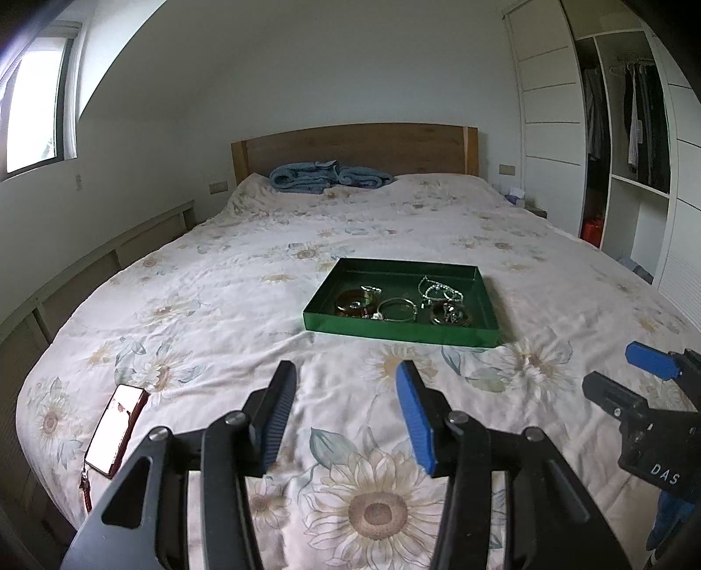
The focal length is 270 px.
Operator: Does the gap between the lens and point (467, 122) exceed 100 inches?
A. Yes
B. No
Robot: B
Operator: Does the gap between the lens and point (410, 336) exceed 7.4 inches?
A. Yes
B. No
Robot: A
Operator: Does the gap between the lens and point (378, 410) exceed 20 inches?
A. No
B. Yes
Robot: A
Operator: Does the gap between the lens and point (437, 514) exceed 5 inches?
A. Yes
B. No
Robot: A
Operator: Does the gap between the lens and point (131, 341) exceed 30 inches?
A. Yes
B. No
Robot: B
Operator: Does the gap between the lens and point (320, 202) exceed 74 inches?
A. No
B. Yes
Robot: A
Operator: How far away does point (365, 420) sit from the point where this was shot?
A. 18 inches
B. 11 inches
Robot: B
